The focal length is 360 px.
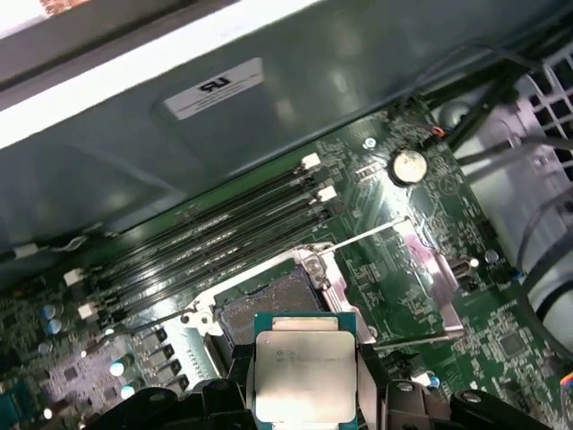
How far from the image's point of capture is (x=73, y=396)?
0.677ft

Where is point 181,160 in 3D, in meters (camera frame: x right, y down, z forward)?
(-0.044, -0.025, 0.151)

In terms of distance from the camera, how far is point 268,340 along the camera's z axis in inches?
5.98

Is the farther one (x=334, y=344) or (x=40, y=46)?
(x=334, y=344)

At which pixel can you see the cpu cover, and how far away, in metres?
[425, 265], 0.213 metres

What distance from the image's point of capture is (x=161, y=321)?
0.689ft

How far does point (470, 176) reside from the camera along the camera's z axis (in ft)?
0.762

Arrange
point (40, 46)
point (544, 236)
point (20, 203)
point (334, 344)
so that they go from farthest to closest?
point (544, 236) → point (334, 344) → point (20, 203) → point (40, 46)

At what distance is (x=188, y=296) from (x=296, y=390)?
92 mm

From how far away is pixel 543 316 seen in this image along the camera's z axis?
214 mm

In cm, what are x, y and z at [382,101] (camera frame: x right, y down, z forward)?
(5.9, -7.1, 21.4)

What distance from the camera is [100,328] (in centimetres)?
19.1

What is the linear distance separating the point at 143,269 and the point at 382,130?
0.549 feet

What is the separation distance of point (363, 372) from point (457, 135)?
0.167 metres

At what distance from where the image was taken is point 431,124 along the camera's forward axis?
219 millimetres

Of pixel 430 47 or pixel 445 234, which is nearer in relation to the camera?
pixel 430 47

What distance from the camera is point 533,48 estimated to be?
0.215 m

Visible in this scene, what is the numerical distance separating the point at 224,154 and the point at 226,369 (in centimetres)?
12.4
